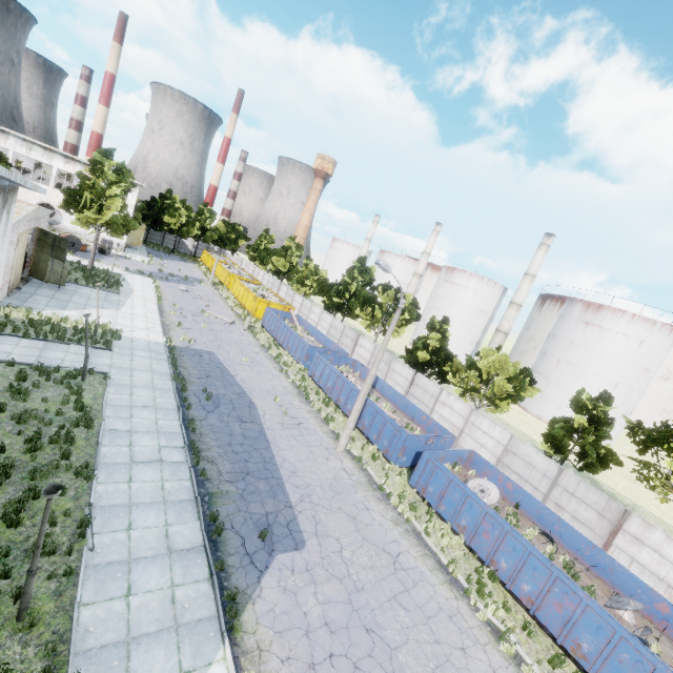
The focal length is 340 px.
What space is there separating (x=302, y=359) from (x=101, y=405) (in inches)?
645

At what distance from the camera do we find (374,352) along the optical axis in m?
32.5

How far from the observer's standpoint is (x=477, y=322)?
62.7 meters

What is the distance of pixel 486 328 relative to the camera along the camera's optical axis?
6450cm

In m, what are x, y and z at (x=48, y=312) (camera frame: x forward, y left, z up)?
(21.42, 18.31, 1.51)

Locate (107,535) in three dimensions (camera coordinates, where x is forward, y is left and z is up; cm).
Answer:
(951, 646, -563)

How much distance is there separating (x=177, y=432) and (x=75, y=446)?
368 centimetres

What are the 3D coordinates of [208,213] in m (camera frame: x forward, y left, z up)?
(69.06, 26.22, 25.14)

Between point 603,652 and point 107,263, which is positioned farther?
point 107,263

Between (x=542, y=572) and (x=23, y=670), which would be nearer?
(x=23, y=670)

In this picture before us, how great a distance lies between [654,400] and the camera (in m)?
70.9

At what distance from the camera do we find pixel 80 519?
9.27 metres

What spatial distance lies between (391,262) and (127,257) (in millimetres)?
53683

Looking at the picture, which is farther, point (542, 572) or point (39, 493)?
point (542, 572)

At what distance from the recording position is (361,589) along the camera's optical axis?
35.8 feet

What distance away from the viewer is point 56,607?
24.8ft

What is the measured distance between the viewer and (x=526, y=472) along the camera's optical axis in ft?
64.7

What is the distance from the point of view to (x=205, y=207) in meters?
68.6

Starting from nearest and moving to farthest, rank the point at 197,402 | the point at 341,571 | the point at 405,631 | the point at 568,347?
the point at 405,631 < the point at 341,571 < the point at 197,402 < the point at 568,347

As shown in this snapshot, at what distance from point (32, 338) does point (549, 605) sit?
2605cm

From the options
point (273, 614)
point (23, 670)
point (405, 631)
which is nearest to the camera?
point (23, 670)

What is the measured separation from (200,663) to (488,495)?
13.7 m

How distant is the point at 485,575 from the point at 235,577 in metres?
10.2
